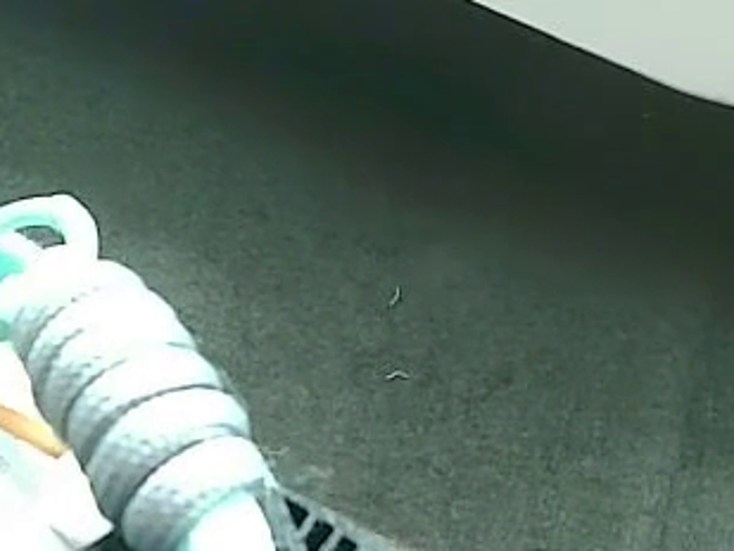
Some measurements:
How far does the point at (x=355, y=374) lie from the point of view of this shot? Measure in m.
Approximately 0.386 metres.
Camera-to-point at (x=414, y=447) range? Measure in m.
Approximately 0.375 metres.
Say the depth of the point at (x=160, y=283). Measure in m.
Approximately 0.390 metres.
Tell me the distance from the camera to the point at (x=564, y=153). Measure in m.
Approximately 0.456 metres.
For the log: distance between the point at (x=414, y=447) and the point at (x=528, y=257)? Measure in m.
Approximately 0.097 metres.
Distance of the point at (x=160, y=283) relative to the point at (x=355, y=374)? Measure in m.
Approximately 0.079 metres.
